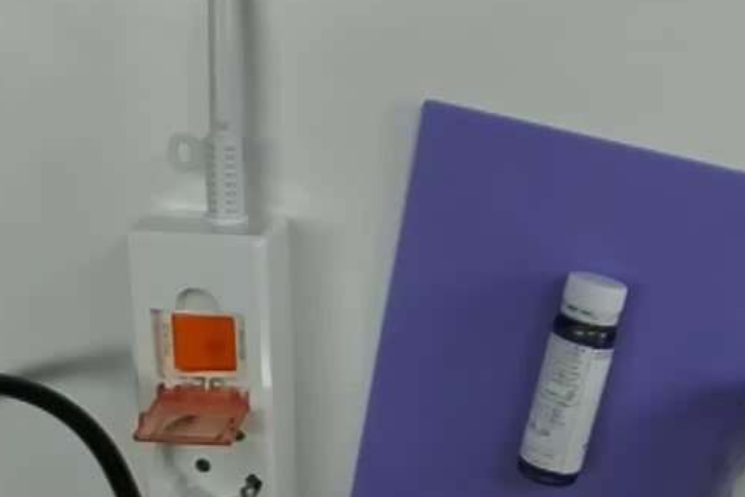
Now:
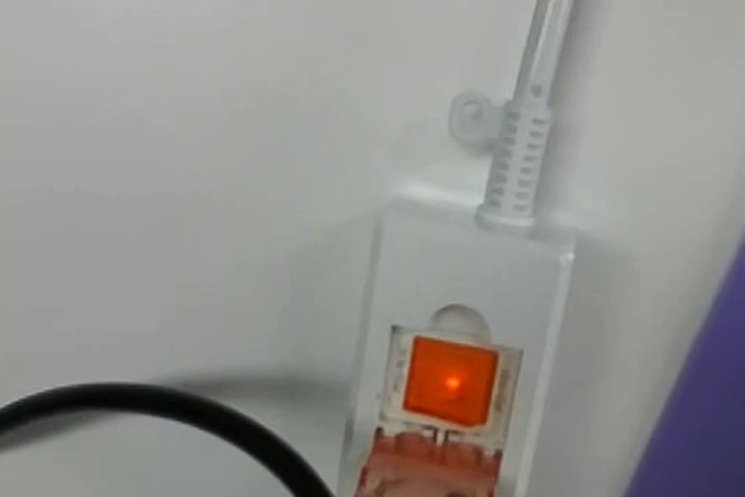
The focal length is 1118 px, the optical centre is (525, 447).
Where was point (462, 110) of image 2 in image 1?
[176, 147]
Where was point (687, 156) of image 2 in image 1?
[351, 152]
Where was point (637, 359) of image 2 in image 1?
[353, 305]
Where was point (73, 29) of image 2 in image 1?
out of view
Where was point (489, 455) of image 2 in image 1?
[242, 392]
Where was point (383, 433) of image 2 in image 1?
[164, 387]
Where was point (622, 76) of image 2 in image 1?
[290, 103]
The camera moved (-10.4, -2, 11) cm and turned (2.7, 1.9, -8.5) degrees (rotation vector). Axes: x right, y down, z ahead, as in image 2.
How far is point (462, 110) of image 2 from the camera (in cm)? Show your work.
In image 1: (176, 147)
Lens distortion: small
With the camera's turn undone = (176, 147) rotated by (-2.7, -1.9, 8.5) degrees = (184, 149)
Shift in x = 184 - 462 = -278 px
Pixels from centre = 184 - 525 = -341 px
Depth = (focal length × move right - pixels from centre × move ahead) / shift = (1118 × (-10.4) - (-341) × 11) / (-278) = (-11627.2 - (-3751)) / (-278) = -7876.2 / (-278) = 28.3 cm
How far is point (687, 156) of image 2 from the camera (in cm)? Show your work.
In image 1: (351, 152)
Lens distortion: small
With the camera's turn undone = (351, 152) rotated by (-2.7, -1.9, 8.5) degrees = (357, 181)
Shift in x = 357 - 687 = -330 px
Pixels from centre = 357 - 525 = -168 px
Depth = (focal length × move right - pixels from centre × move ahead) / shift = (1118 × (-10.4) - (-168) × 11) / (-330) = (-11627.2 - (-1848)) / (-330) = -9779.2 / (-330) = 29.6 cm
